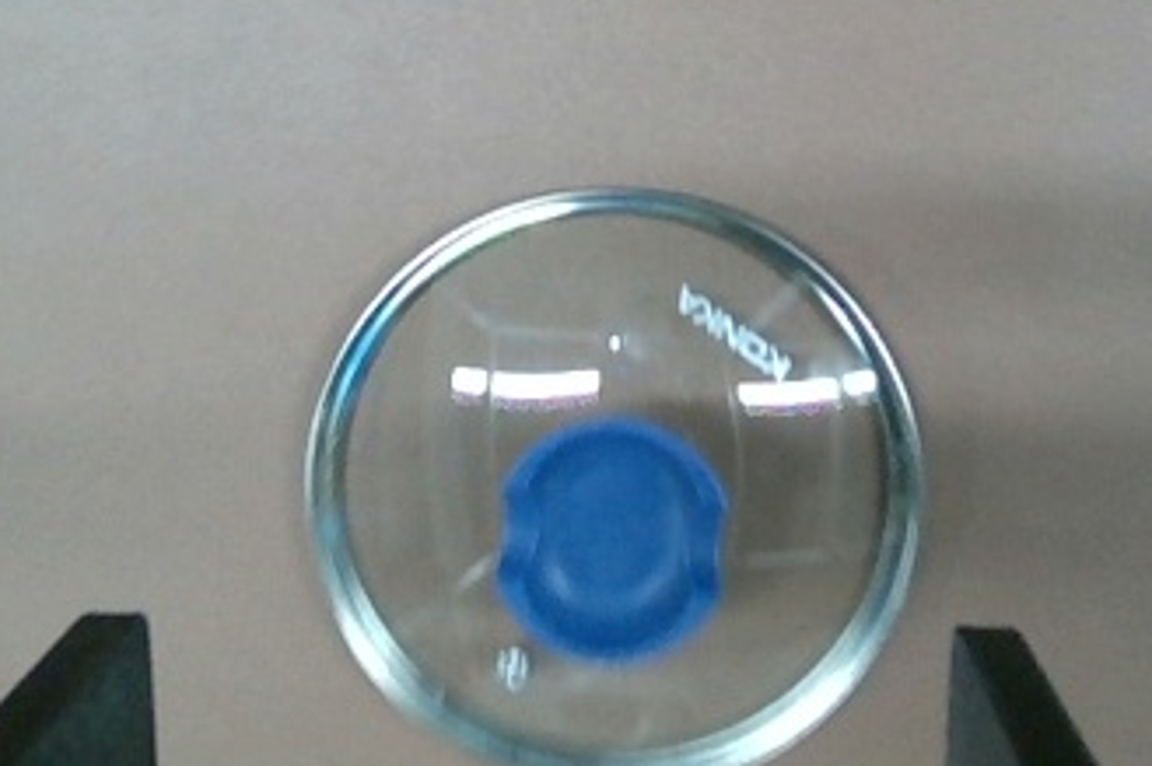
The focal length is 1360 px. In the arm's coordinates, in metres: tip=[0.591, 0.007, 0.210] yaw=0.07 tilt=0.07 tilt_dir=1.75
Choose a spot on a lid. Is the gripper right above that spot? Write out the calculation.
Lid: pixel (614, 456)
Spot straight below the gripper: (603, 435)
Offset right in the picture ≈ 0.003 m
Offset up in the picture ≈ -0.005 m
Picture right, in the arm's axes = (cos(yaw), sin(yaw)) = (cos(0.07), sin(0.07)) = (0.998, 0.070)
Picture up, in the arm's axes = (-sin(yaw), cos(yaw)) = (-0.070, 0.998)
Move = offset right · picture right + offset up · picture up = 0.003 · (0.998, 0.070) + (-0.005) · (-0.070, 0.998) = (0.003, -0.005) m
Target = tip + move = (0.591, 0.007) + (0.003, -0.005) = (0.594, 0.002) m
Distance to move = √(0.003² + (-0.005)²) = 0.006 m
Lined up (within 0.02 m)? 0.006 < 0.02, so yes
